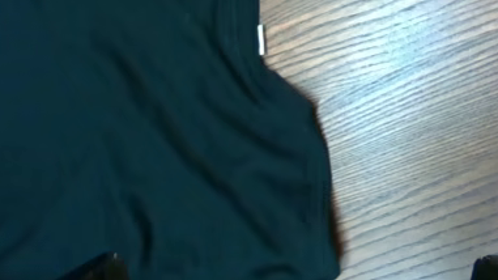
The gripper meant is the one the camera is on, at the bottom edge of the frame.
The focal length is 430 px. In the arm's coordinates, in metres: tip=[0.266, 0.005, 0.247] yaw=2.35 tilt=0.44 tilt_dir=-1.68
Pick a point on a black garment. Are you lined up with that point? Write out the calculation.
Black garment: at (99, 131)
Where the gripper would land: (392, 137)
Error right in the picture ≈ -0.291 m
Error up in the picture ≈ -0.006 m
Picture right, in the arm's axes = (cos(yaw), sin(yaw)) = (cos(2.35), sin(2.35)) = (-0.703, 0.711)
Picture up, in the arm's axes = (-sin(yaw), cos(yaw)) = (-0.711, -0.703)
Move = error right × picture right + error up × picture up = -0.291 × (-0.703, 0.711) + (-0.006) × (-0.711, -0.703) = (0.209, -0.203) m
Goal = tip + move = (0.266, 0.005) + (0.209, -0.203) = (0.475, -0.198) m
Distance to move = √(0.209² + (-0.203)²) = 0.291 m
Lined up (within 0.02 m)? 0.291 ≥ 0.02, so no
